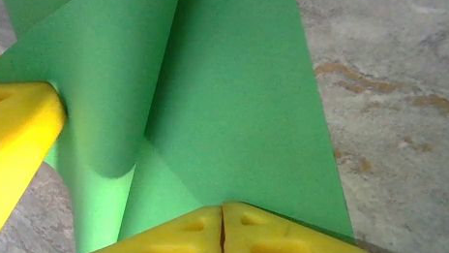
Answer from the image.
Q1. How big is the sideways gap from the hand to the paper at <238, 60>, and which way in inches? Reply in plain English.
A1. 0.1 inches to the right or so.

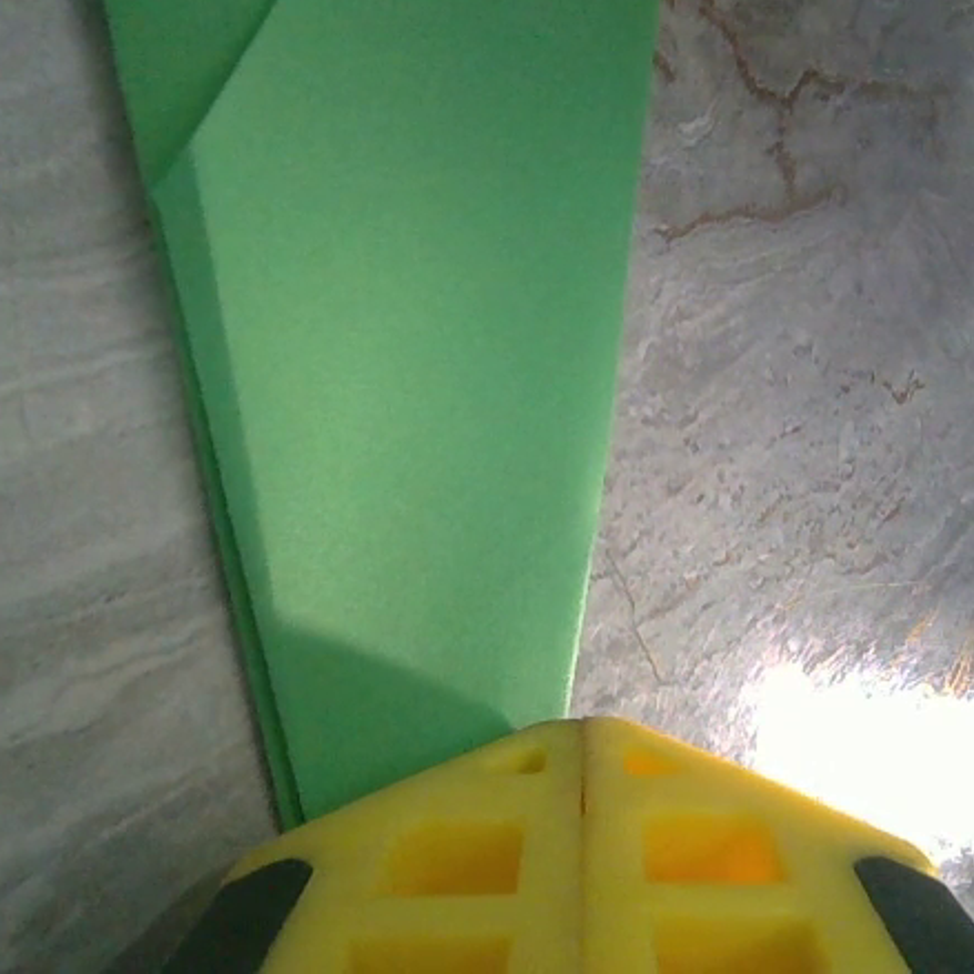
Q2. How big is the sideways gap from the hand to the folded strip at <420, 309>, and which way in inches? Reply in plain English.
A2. 0.6 inches to the left or so.

